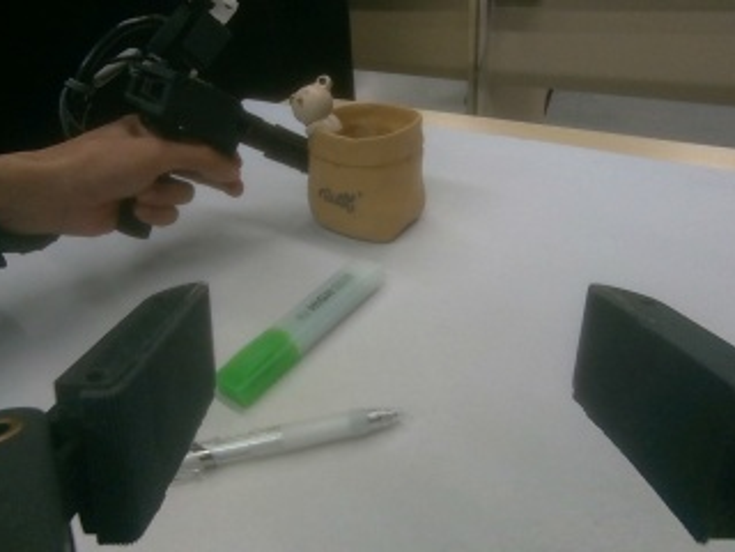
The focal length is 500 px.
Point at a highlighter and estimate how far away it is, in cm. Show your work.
Pixel: (272, 353)
Edge pixels: (285, 315), (313, 346)
Apparent span = sqrt((313 - 285)^2 + (346 - 315)^2) = 42 px
Actual span: about 2.3 cm
Distance = focal length * actual span / apparent span = 500 * 2.3 / 42 = 27.4 cm
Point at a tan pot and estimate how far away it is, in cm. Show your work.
Pixel: (368, 198)
Edge pixels: (366, 104), (366, 238)
Apparent span = 238 - 104 = 134 px
Actual span: about 9.6 cm
Distance = focal length * actual span / apparent span = 500 * 9.6 / 134 = 35.8 cm
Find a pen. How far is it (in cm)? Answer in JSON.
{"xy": [285, 438], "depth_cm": 21.7}
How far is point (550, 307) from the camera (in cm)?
27.9
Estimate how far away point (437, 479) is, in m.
0.202
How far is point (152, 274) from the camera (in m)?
0.350
